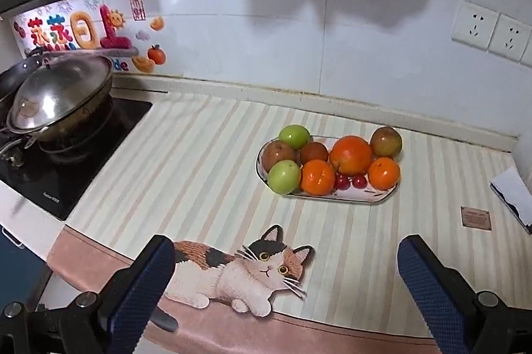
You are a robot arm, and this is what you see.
Judging by the image, how wide do you think the green apple seen at <284, 177> is, in centimetres? Reply in plain English. -> Best guess: 5.4 centimeters.
Find the true width of the big orange seen at <351, 156>. In centimetres, please. Reply in plain English. -> That'd be about 8.1 centimeters.
Checking: how far is the green apple seen at <284, 177> from the wok seen at <64, 93>, in centimetres? Reply in plain English. -> Around 51.9 centimeters.
